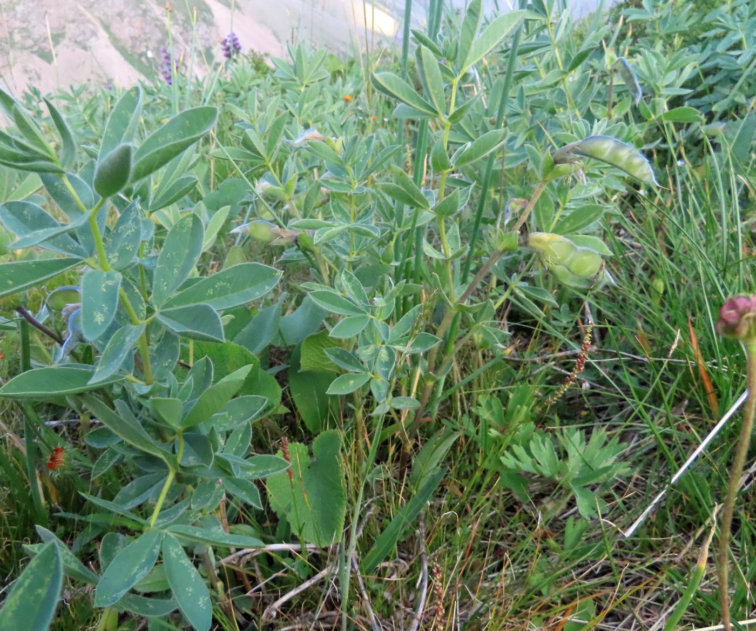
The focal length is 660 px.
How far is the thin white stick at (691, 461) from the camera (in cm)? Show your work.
Edges: (748, 393), (624, 537)
Real span ~ 10.2 cm
Span in the image = sqrt((748 - 624)**2 + (537 - 393)**2) = 190 px
Depth = focal length * real span / span in the image = 660 * 10.2 / 190 = 35.4 cm
